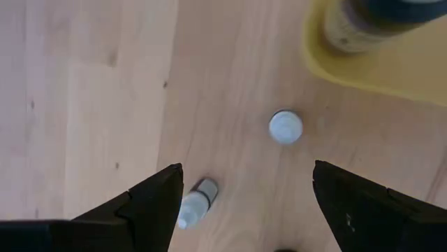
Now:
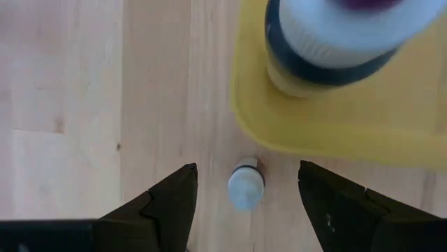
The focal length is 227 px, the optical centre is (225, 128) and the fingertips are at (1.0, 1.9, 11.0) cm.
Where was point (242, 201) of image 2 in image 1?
[279, 140]
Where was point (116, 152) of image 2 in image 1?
[163, 89]
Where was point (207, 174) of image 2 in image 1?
[247, 117]
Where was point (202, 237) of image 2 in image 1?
[231, 175]
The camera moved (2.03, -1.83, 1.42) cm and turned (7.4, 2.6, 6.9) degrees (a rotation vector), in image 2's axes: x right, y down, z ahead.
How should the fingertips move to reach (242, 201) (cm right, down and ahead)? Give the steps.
Same point in image 1: (279, 140)
Lens distortion: small
Without the rotation = (279, 140) rotated by (-7.4, -2.6, -6.9) degrees = (272, 163)
Shift in y = 163 - 201 = -38 px
Pixels from centre = 163 - 128 = 35 px
Depth = (focal length * move down - pixels from centre * move ahead) / shift = (227 * (-1.83) - 35 * 1.42) / (-38) = (-415.41 - 49.7) / (-38) = -465.11 / (-38) = 12.2 cm
Right of the camera = (x - centre x) * depth / focal length = (242 - 225) * 12.2 / 227 = 0.9 cm
Down from the camera = (y - centre y) * depth / focal length = (201 - 128) * 12.2 / 227 = 3.9 cm
From the fingertips = (right, down, depth) - fingertips = (0.9, 3.9, 12.2) - (1.0, 1.9, 11.0) = (-0.1, 2.0, 1.2) cm
If I closed now, would that point be between the fingertips? no
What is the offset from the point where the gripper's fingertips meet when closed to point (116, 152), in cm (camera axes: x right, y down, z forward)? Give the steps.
Same point in image 1: (163, 89)
Lens distortion: small
Without the rotation = (163, 89) rotated by (-7.4, -2.6, -6.9) degrees = (150, 127)
Shift in x = 150 - 116 = 34 px
Pixels from centre = 150 - 225 = -75 px
Depth = (focal length * move right - pixels from centre * move ahead) / shift = (227 * 2.03 - (-75) * 1.42) / 34 = (460.81 - (-106.5)) / 34 = 567.31 / 34 = 16.7 cm
Right of the camera = (x - centre x) * depth / focal length = (116 - 225) * 16.7 / 227 = -8.0 cm
Down from the camera = (y - centre y) * depth / focal length = (152 - 128) * 16.7 / 227 = 1.8 cm
From the fingertips = (right, down, depth) - fingertips = (-8.0, 1.8, 16.7) - (1.0, 1.9, 11.0) = (-9.0, -0.1, 5.7) cm
If I closed now, would that point be between the fingertips? no
